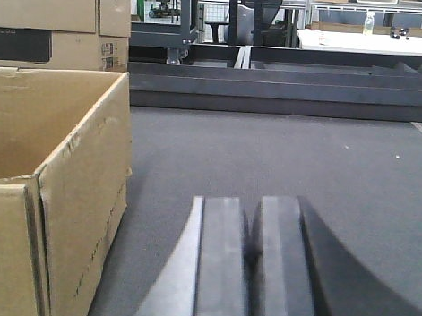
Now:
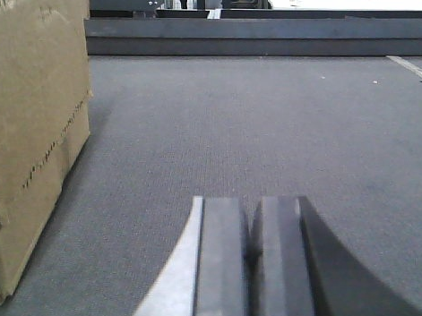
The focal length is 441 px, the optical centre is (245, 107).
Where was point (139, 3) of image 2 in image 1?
[174, 40]
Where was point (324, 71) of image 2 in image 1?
[348, 138]
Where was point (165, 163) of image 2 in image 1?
hidden
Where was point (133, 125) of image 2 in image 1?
[166, 198]
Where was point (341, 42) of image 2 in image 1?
[367, 107]
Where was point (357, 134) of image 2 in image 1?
[375, 224]
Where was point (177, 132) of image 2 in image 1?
hidden
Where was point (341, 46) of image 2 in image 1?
[366, 110]
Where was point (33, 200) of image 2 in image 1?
[80, 301]
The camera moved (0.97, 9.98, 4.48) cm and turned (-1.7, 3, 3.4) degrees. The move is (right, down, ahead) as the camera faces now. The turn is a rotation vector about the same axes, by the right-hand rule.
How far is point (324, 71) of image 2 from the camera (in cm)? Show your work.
In image 1: (348, 138)
Lens distortion: small
Corrected for the turn = (348, 138) rotated by (1.7, -3, -3.4) degrees = (325, 119)
Parallax in y = 119 − 71 = 48 px
Pixels from centre = 119 − 107 = 12 px
Depth = (focal length × move down − pixels from centre × move ahead) / parallax = (441 × 9.98 − 12 × 4.48) / 48 = (4401.18 − 53.76) / 48 = 4347.42 / 48 = 90.6 cm
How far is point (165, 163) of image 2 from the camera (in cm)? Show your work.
In image 1: hidden, so can't triangulate
Estimated depth ≈ 51.2 cm
